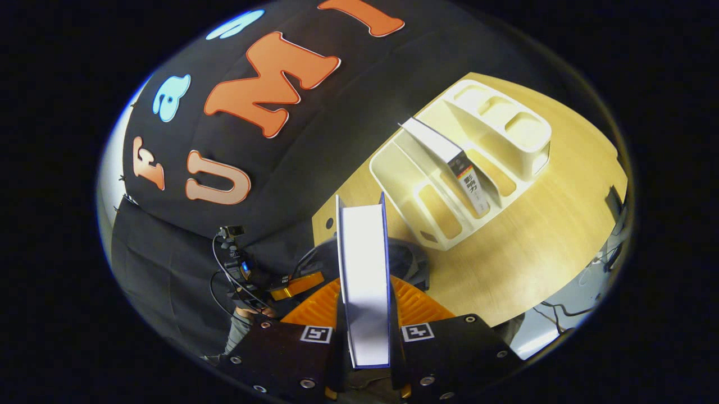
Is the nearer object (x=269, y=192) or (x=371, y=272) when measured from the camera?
(x=371, y=272)

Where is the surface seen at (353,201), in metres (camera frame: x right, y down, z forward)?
(-0.029, -0.023, 0.725)

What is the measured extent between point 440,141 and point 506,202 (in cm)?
24.1

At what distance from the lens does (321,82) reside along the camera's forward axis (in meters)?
0.39

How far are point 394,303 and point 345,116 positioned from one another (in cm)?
59.7

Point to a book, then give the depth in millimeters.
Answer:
[365, 275], 125 millimeters

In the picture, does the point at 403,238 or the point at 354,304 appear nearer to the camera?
the point at 354,304

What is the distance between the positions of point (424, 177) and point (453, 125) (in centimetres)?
18.2

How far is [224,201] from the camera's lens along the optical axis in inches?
24.65

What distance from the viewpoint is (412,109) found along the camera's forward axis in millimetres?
568

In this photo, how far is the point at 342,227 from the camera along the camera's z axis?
13.8cm

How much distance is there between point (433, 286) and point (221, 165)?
31.04 inches

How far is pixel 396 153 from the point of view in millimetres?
395

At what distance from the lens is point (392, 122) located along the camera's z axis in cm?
60.4

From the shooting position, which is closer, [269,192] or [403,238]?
[403,238]

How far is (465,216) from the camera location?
14.57 inches

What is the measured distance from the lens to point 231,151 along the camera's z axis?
46.7 centimetres

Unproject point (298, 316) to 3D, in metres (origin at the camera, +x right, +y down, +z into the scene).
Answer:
(-0.037, 0.074, 0.083)
